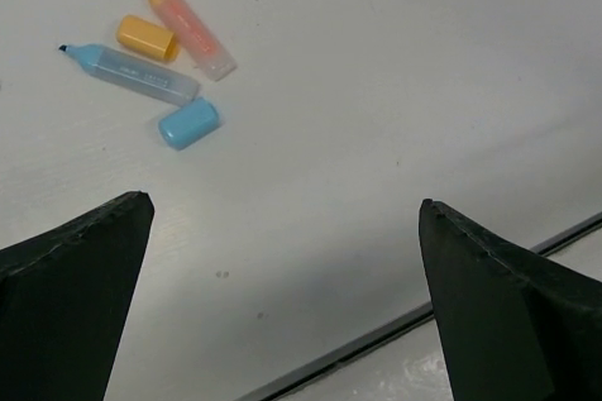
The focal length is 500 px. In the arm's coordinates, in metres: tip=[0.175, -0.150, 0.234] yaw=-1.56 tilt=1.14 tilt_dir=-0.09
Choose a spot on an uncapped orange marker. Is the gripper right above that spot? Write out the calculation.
Uncapped orange marker: at (191, 32)
Spot straight below the gripper: (229, 246)
Offset right in the picture: about -0.037 m
Offset up in the picture: about 0.160 m
Picture right, in the arm's axes = (cos(yaw), sin(yaw)) = (cos(-1.56), sin(-1.56)) = (0.011, -1.000)
Picture up, in the arm's axes = (-sin(yaw), cos(yaw)) = (1.000, 0.011)
Move = offset right * picture right + offset up * picture up = -0.037 * (0.011, -1.000) + 0.160 * (1.000, 0.011) = (0.160, 0.039) m
Goal = tip + move = (0.175, -0.150) + (0.160, 0.039) = (0.335, -0.111) m
Distance to move = sqrt(0.160^2 + 0.039^2) = 0.165 m
Lined up (within 0.02 m)? 0.165 >= 0.02, so no
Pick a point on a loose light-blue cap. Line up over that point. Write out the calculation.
Loose light-blue cap: at (190, 123)
Spot straight below the gripper: (229, 246)
Offset right in the picture: about -0.033 m
Offset up in the picture: about 0.086 m
Picture right, in the arm's axes = (cos(yaw), sin(yaw)) = (cos(-1.56), sin(-1.56)) = (0.011, -1.000)
Picture up, in the arm's axes = (-sin(yaw), cos(yaw)) = (1.000, 0.011)
Move = offset right * picture right + offset up * picture up = -0.033 * (0.011, -1.000) + 0.086 * (1.000, 0.011) = (0.086, 0.034) m
Goal = tip + move = (0.175, -0.150) + (0.086, 0.034) = (0.261, -0.116) m
Distance to move = sqrt(0.086^2 + 0.034^2) = 0.092 m
Lined up already (within 0.02 m)? 0.092 >= 0.02, so no
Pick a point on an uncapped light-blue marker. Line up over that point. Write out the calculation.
Uncapped light-blue marker: at (135, 75)
Spot straight below the gripper: (229, 246)
Offset right in the picture: about -0.075 m
Offset up in the picture: about 0.122 m
Picture right, in the arm's axes = (cos(yaw), sin(yaw)) = (cos(-1.56), sin(-1.56)) = (0.011, -1.000)
Picture up, in the arm's axes = (-sin(yaw), cos(yaw)) = (1.000, 0.011)
Move = offset right * picture right + offset up * picture up = -0.075 * (0.011, -1.000) + 0.122 * (1.000, 0.011) = (0.121, 0.076) m
Goal = tip + move = (0.175, -0.150) + (0.121, 0.076) = (0.296, -0.074) m
Distance to move = sqrt(0.121^2 + 0.076^2) = 0.143 m
Lined up already (within 0.02 m)? 0.143 >= 0.02, so no
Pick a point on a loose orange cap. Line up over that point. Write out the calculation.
Loose orange cap: at (147, 38)
Spot straight below the gripper: (229, 246)
Offset right in the picture: about -0.068 m
Offset up in the picture: about 0.150 m
Picture right, in the arm's axes = (cos(yaw), sin(yaw)) = (cos(-1.56), sin(-1.56)) = (0.011, -1.000)
Picture up, in the arm's axes = (-sin(yaw), cos(yaw)) = (1.000, 0.011)
Move = offset right * picture right + offset up * picture up = -0.068 * (0.011, -1.000) + 0.150 * (1.000, 0.011) = (0.149, 0.070) m
Goal = tip + move = (0.175, -0.150) + (0.149, 0.070) = (0.324, -0.080) m
Distance to move = sqrt(0.149^2 + 0.070^2) = 0.165 m
Lined up already (within 0.02 m)? 0.165 >= 0.02, so no
